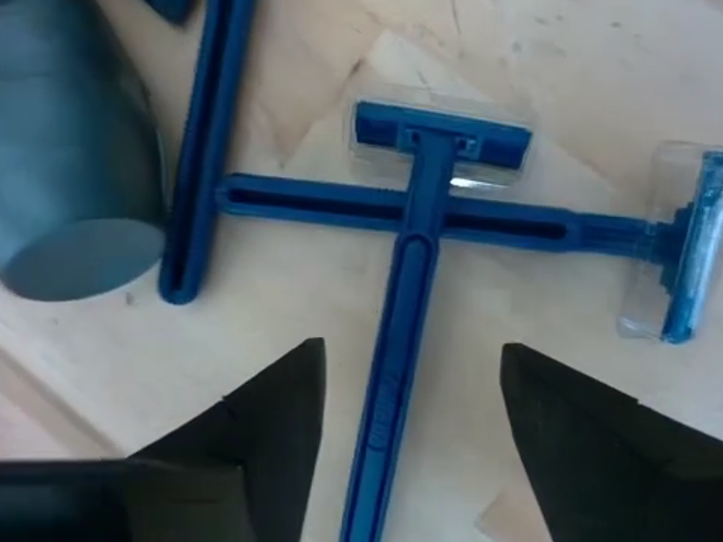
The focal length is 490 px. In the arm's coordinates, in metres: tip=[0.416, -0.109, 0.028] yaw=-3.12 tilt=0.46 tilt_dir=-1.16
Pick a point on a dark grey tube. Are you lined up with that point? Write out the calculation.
Dark grey tube: at (35, 151)
Spot straight below the gripper: (420, 355)
Gap right in the picture ≈ -0.084 m
Gap up in the picture ≈ 0.048 m
Picture right, in the arm's axes = (cos(yaw), sin(yaw)) = (cos(-3.12), sin(-3.12)) = (-1.000, -0.022)
Picture up, in the arm's axes = (-sin(yaw), cos(yaw)) = (0.022, -1.000)
Move = gap right × picture right + gap up × picture up = -0.084 × (-1.000, -0.022) + 0.048 × (0.022, -1.000) = (0.085, -0.046) m
New position = tip + move = (0.416, -0.109) + (0.085, -0.046) = (0.501, -0.155) m
Length of the move = √(0.085² + (-0.046)²) = 0.097 m
Lined up (within 0.02 m)? 0.097 ≥ 0.02, so no
